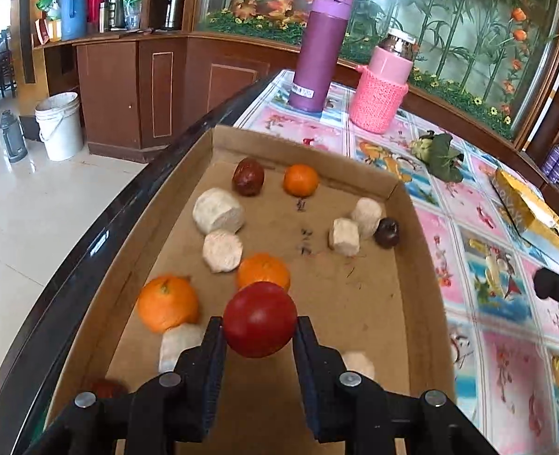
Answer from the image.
- Quick one: depth of pixel x=166, y=36 in centimetres?
- 104.6 cm.
- Quick one: depth of pixel x=289, y=71 in centimetres?
- 59.8 cm.
- Quick one: depth of pixel x=208, y=8 in centimetres?
- 106.1 cm.
